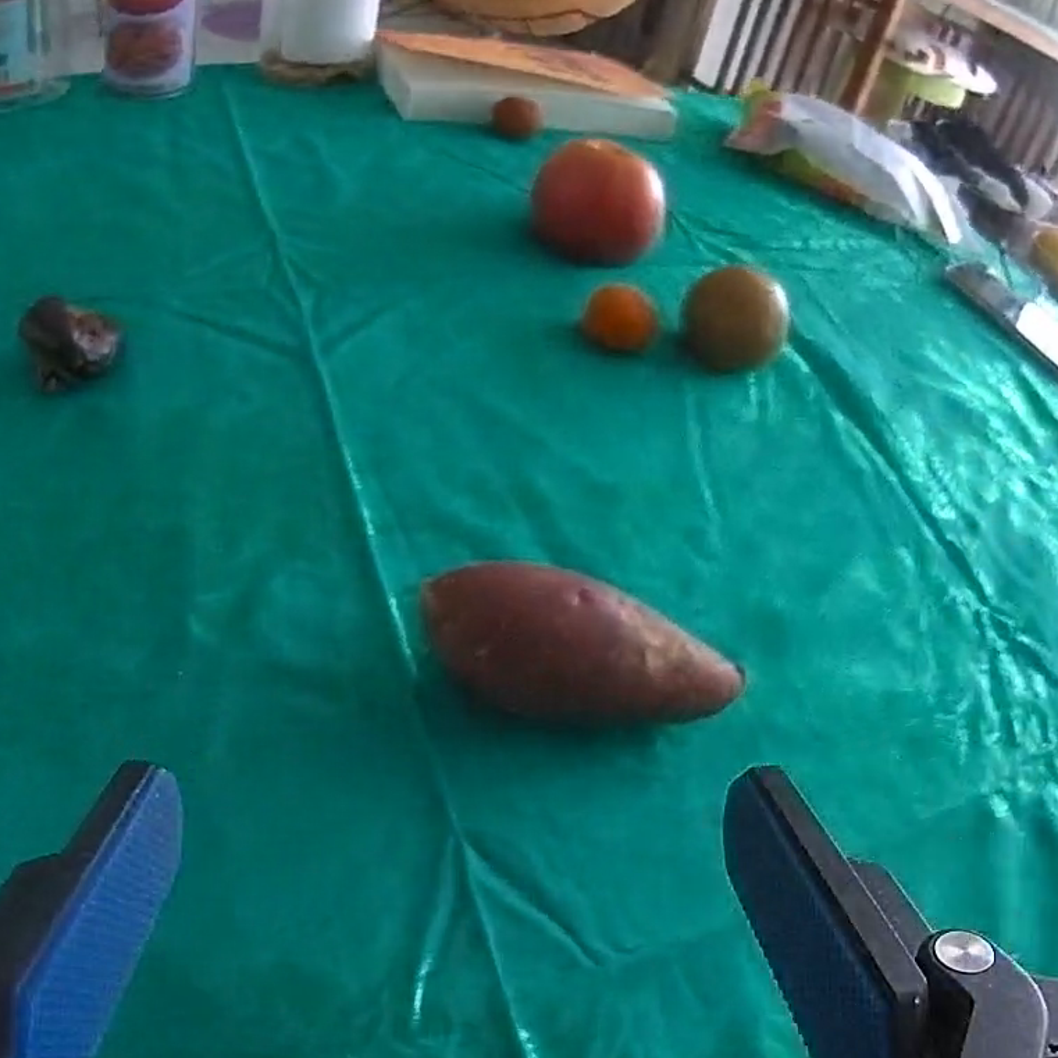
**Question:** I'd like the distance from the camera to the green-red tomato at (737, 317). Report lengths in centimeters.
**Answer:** 34.7 cm.

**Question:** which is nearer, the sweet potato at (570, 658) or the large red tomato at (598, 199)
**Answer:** The sweet potato.

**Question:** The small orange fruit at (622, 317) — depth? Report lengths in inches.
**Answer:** 13.6 in.

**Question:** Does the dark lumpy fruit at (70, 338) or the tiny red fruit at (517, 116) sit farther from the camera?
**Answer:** The tiny red fruit.

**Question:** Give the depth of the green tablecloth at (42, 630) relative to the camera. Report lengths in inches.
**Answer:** 8.7 in.

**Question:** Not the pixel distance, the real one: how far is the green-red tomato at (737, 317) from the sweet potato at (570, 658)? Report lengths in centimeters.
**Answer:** 21.0 cm.

